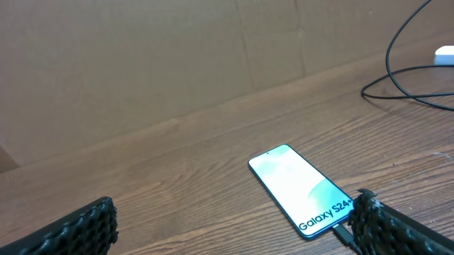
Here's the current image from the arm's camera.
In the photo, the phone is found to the right of the gripper.
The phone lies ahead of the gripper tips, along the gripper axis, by 5.4 inches.
